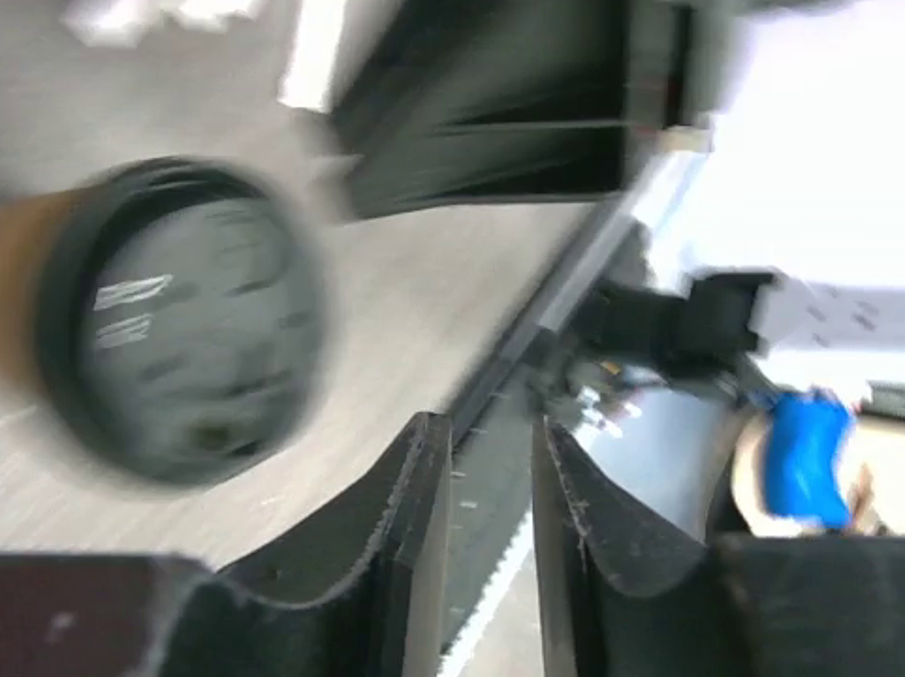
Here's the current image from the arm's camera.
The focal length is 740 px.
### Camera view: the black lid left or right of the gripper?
left

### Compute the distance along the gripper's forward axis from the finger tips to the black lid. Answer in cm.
3.7 cm

